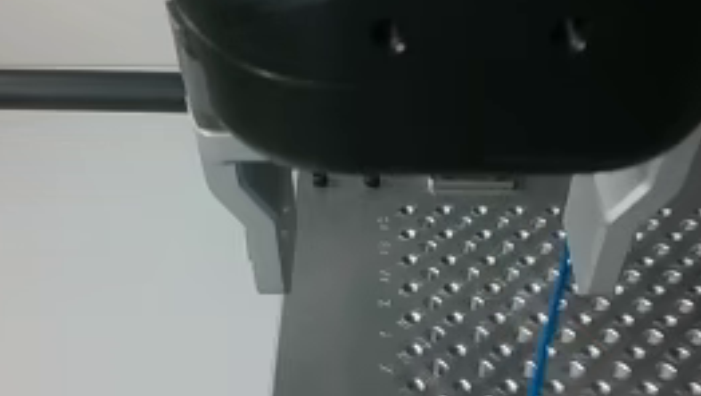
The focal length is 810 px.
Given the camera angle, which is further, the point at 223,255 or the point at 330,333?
the point at 223,255

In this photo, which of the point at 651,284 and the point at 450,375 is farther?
the point at 651,284

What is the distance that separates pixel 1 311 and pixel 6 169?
119 millimetres

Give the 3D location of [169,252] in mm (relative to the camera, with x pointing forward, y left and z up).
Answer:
(425, 94, -29)

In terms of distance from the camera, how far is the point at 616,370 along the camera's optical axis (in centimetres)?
36.0

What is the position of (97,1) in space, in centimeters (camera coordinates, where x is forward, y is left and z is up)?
(176.6, 53.5, 41.5)

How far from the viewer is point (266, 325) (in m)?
0.385

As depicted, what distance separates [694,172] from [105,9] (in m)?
1.543

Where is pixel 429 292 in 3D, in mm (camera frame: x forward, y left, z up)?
(395, -39, -47)

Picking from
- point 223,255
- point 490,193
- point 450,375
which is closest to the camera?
point 450,375

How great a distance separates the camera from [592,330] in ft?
1.227

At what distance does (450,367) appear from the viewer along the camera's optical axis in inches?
14.09

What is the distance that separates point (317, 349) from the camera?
0.368 m

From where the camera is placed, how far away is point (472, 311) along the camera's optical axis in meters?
0.385

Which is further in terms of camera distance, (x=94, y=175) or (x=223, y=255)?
(x=94, y=175)

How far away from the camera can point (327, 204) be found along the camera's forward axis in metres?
0.450

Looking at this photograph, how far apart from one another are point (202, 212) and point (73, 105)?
203 millimetres

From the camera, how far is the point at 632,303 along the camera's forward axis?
0.389 meters

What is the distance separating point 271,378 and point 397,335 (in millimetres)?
61

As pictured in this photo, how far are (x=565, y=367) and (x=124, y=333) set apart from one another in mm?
203

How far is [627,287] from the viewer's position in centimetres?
39.6

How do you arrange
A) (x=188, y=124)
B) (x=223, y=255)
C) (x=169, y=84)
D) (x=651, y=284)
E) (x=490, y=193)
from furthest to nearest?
1. (x=169, y=84)
2. (x=188, y=124)
3. (x=490, y=193)
4. (x=223, y=255)
5. (x=651, y=284)

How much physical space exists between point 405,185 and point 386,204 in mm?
19
